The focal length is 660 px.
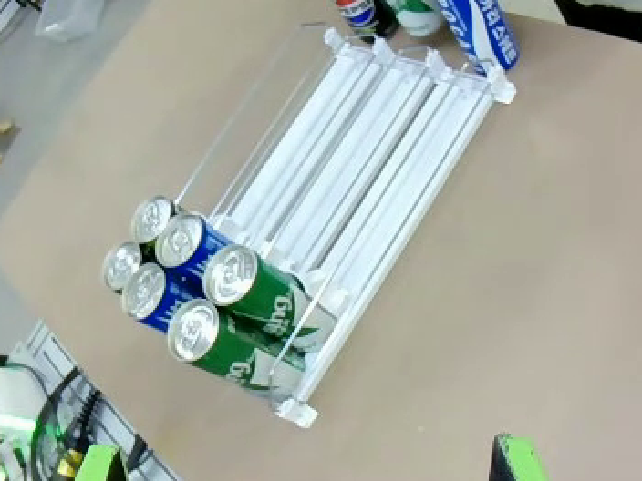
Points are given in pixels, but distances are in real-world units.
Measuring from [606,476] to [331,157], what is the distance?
1.375ft

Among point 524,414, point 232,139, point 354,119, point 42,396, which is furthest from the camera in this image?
point 42,396

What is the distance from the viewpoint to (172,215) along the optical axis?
2.007ft

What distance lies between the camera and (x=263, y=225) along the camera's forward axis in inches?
27.81

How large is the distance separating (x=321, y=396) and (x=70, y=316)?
0.409 meters

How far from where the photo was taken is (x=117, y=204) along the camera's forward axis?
0.871m

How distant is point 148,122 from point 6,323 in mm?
1900

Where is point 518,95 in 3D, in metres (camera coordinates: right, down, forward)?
(0.192, -0.141, 0.617)

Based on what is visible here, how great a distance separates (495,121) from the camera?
620mm

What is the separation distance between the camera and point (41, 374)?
102.1 centimetres

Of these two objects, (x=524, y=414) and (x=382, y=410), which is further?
(x=382, y=410)

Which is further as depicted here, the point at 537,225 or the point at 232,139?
the point at 232,139

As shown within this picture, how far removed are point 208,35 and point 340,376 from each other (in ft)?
1.898

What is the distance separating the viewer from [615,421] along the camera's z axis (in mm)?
452

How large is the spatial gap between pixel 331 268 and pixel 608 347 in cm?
27.1

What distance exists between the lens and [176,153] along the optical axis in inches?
33.54

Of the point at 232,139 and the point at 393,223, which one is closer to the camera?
the point at 393,223

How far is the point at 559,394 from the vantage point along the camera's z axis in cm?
48.3

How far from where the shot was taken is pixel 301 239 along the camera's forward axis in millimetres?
670

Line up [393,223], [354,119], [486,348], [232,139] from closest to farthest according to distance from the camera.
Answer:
[486,348], [393,223], [354,119], [232,139]

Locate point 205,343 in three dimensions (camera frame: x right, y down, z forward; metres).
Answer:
(-0.088, 0.078, 0.497)

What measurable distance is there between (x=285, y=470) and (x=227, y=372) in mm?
122

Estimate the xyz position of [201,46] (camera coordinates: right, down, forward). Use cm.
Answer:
(-17.4, -28.2, 93.1)
